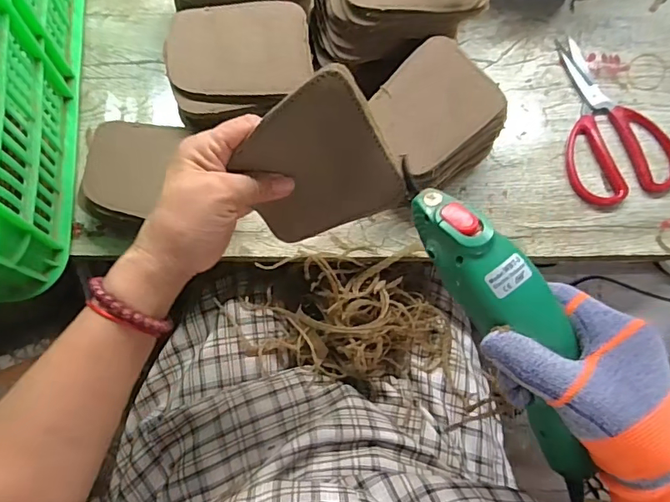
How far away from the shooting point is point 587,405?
242mm

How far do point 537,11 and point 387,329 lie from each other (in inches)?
15.43

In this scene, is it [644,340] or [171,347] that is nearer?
[644,340]

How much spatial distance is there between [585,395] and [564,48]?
447 mm

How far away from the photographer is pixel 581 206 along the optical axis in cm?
49.8

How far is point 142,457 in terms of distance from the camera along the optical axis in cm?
39.9

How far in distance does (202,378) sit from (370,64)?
347 mm

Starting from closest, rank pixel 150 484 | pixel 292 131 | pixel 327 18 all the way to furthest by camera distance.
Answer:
pixel 292 131
pixel 150 484
pixel 327 18

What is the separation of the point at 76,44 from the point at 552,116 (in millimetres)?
506

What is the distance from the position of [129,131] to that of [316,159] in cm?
20.8

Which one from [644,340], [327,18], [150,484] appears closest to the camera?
[644,340]

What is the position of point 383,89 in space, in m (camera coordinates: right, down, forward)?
(0.041, -0.142, 0.439)

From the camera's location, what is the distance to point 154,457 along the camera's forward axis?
40.5cm

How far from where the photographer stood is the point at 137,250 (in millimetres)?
295

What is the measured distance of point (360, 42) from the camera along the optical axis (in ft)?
1.487

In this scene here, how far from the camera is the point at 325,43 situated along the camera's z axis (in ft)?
1.553

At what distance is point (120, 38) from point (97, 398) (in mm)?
406

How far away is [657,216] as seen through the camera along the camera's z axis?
50.4 centimetres

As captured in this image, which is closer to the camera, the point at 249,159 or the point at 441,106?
the point at 249,159

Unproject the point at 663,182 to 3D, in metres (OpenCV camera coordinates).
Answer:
(0.335, -0.066, 0.511)

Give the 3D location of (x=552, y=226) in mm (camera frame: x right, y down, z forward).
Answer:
(216, -21, 485)

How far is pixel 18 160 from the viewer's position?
14.59 inches

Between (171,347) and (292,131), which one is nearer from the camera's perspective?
(292,131)
